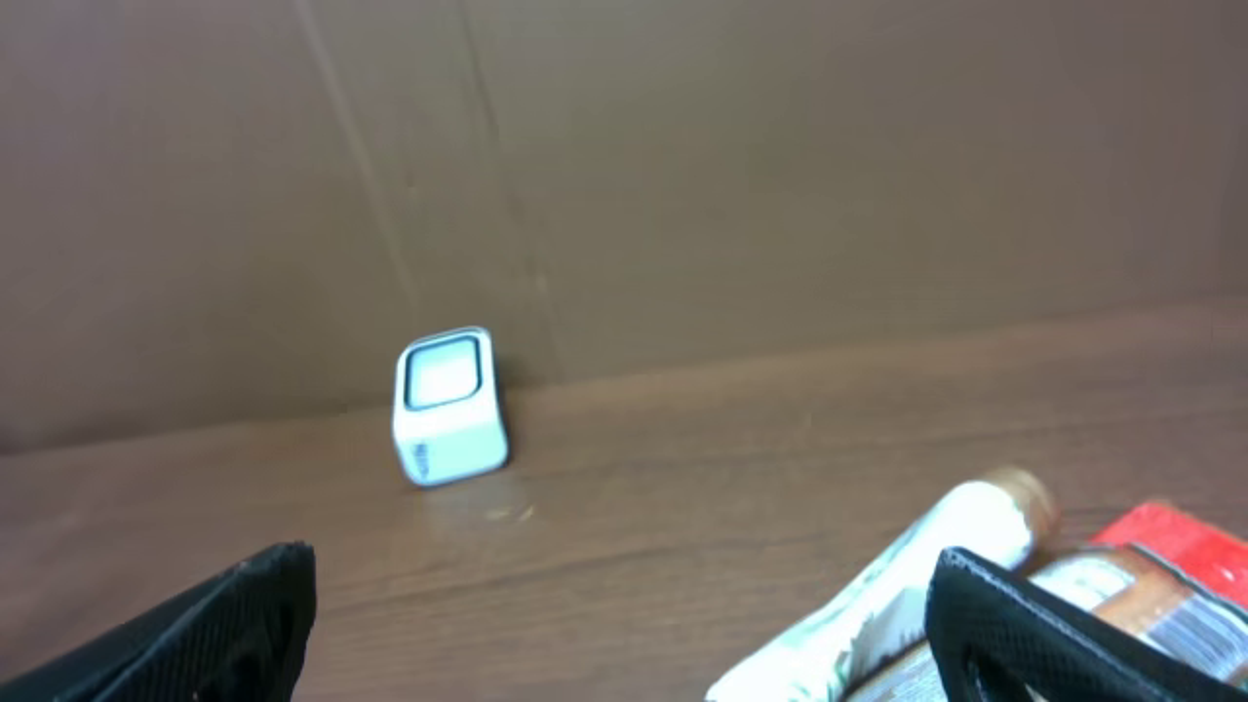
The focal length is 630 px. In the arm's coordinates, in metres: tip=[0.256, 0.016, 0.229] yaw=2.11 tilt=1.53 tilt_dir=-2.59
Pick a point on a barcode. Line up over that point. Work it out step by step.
Barcode: pixel (1198, 632)
Going straight down, the gripper lands: below the picture
Gap right in the picture ≈ 0.210 m
Gap up in the picture ≈ 0.120 m
Picture right, in the arm's axes = (cos(yaw), sin(yaw)) = (cos(2.11), sin(2.11)) = (-0.513, 0.858)
Picture up, in the arm's axes = (-sin(yaw), cos(yaw)) = (-0.858, -0.513)
Move = gap right · picture right + gap up · picture up = 0.210 · (-0.513, 0.858) + 0.120 · (-0.858, -0.513) = (-0.211, 0.119) m
Goal = tip + move = (0.256, 0.016) + (-0.211, 0.119) = (0.045, 0.135) m
Length of the move = √((-0.211)² + 0.119²) = 0.242 m
Lined up before the move (within 0.02 m)? 0.242 ≥ 0.02, so no
